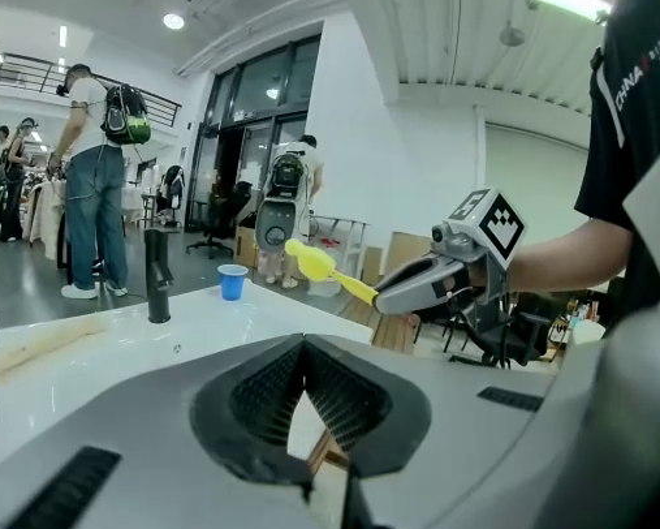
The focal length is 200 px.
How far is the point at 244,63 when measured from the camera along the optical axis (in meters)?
3.06

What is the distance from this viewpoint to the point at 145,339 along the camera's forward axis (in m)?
0.24

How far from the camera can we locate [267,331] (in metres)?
0.39

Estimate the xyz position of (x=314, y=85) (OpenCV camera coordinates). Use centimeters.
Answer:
(-16.6, -283.5, 238.3)

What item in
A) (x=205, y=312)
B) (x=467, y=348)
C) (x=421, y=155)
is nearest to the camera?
(x=205, y=312)

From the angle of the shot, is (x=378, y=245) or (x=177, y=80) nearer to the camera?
(x=378, y=245)

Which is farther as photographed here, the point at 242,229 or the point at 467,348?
the point at 242,229

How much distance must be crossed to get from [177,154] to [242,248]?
4.09m

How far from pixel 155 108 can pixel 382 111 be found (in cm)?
584.3

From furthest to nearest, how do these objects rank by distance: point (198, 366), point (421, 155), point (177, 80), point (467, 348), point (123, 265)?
point (177, 80) → point (421, 155) → point (467, 348) → point (123, 265) → point (198, 366)

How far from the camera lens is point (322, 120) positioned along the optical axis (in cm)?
245.6

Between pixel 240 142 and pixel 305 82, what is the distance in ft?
5.99

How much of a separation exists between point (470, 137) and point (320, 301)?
2.58 metres

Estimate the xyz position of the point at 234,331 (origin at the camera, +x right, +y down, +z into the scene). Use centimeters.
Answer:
(-18.5, 13.8, 35.8)

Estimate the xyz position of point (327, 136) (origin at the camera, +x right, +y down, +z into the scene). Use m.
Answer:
(0.002, -1.832, 2.473)

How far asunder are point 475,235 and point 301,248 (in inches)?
7.51

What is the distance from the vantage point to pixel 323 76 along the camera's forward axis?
2304 mm

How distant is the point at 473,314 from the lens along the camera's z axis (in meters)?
0.21

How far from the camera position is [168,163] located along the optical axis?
387.2cm

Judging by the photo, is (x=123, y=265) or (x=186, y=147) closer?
(x=123, y=265)

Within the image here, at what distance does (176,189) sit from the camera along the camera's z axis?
3.59m

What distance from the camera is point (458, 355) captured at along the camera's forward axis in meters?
1.65

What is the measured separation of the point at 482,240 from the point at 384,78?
8.365 feet
